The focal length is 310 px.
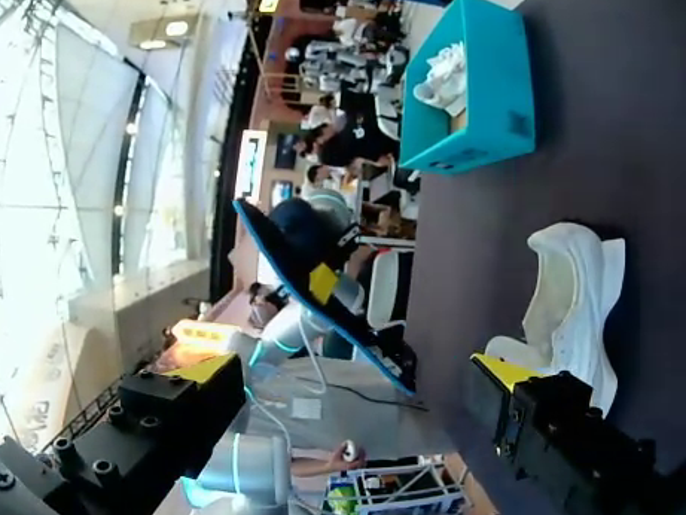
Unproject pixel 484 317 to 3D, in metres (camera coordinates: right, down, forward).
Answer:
(0.283, 0.124, 0.578)

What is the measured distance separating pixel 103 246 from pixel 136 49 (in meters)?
3.767

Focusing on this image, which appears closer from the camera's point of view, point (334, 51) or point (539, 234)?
point (539, 234)

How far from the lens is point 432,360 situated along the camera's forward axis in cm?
81.4

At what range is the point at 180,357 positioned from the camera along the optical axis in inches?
175.25

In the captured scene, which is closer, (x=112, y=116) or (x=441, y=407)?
(x=441, y=407)

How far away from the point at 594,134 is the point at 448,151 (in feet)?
0.930

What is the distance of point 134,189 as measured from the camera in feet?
16.498

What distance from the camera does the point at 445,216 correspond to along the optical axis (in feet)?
2.645

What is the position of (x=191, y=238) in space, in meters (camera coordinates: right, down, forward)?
(-3.643, -0.418, 6.896)

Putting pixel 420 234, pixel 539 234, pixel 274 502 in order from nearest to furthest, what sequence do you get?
pixel 539 234
pixel 274 502
pixel 420 234

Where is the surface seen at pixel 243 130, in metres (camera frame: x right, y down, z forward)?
(-2.458, -3.074, 6.933)

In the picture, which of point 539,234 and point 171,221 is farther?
point 171,221

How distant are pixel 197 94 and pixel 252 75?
5.616ft

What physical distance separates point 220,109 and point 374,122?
245.64 inches

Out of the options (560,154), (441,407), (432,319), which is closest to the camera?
(560,154)

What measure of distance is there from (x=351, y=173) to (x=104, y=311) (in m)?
4.937

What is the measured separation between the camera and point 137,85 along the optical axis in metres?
4.452

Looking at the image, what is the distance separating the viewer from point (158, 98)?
4965mm

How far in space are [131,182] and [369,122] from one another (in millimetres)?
5246

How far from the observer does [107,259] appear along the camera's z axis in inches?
178.39

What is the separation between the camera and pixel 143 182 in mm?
5217

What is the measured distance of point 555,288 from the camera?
0.994ft
